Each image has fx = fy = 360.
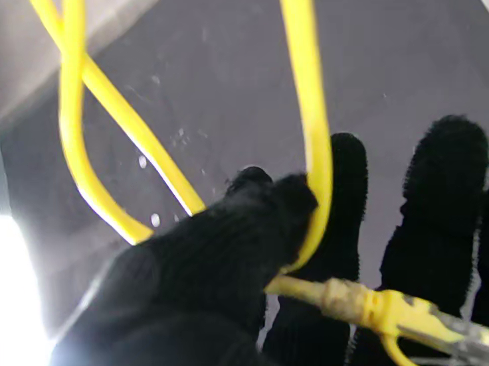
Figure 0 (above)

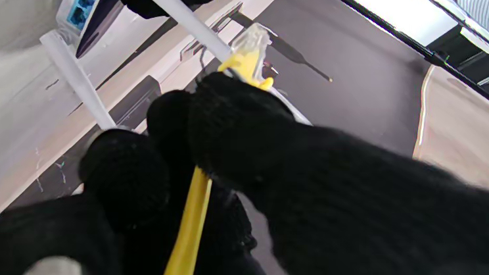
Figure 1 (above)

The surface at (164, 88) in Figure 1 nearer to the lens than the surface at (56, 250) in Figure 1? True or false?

false

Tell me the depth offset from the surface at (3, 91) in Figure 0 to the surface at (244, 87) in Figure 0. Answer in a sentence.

I'd say -428 millimetres.

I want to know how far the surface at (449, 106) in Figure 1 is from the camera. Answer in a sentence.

The surface at (449, 106) in Figure 1 sits about 987 millimetres away.

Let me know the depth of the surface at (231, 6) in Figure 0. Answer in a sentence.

That's 611 millimetres.

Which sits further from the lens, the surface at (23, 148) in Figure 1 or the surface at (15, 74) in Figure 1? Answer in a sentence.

I think the surface at (23, 148) in Figure 1.

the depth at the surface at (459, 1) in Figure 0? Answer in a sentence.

It's roughly 415 millimetres from the lens.

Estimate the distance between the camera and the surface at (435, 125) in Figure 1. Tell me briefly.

909 millimetres or so.

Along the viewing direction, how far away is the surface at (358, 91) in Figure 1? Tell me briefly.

About 845 millimetres.

